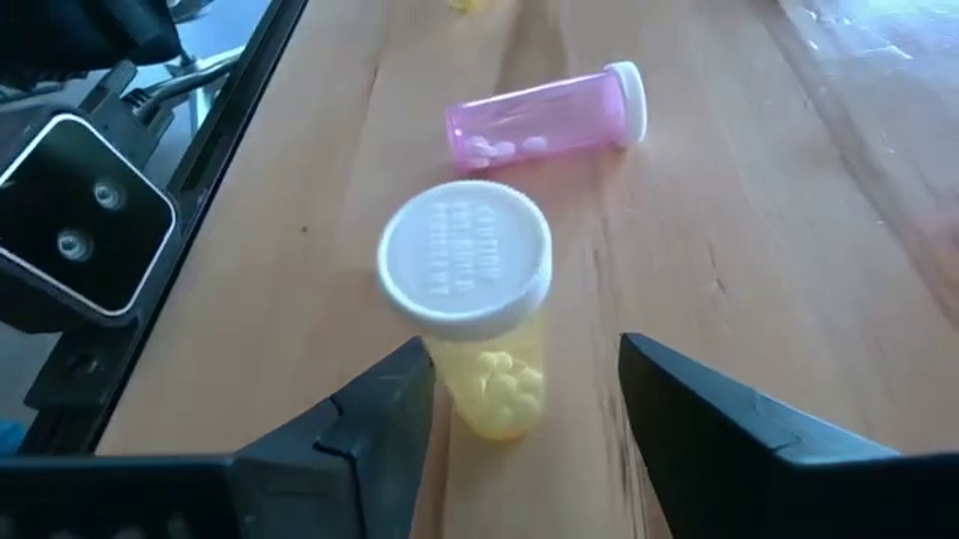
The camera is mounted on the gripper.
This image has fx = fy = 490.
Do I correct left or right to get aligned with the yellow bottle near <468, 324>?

Left

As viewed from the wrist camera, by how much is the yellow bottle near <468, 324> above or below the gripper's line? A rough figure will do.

1 inch up

